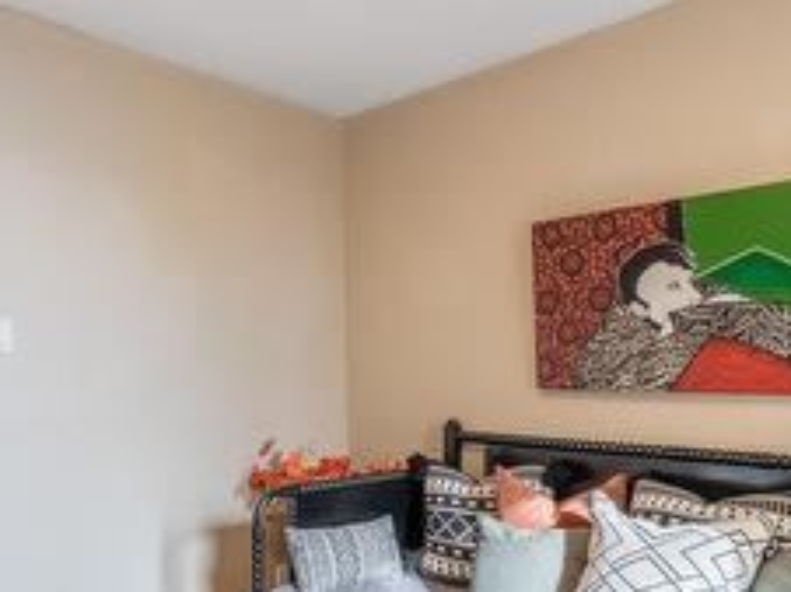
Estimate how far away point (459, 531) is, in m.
2.54
